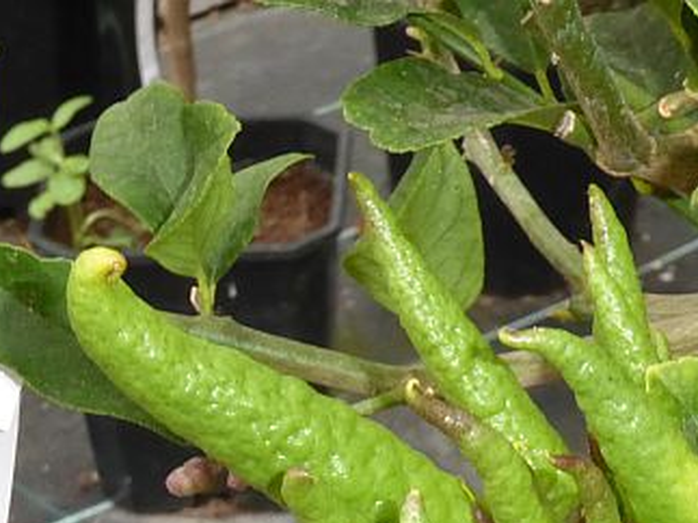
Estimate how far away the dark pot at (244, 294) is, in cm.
164.2
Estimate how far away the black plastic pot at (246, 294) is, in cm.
164.2
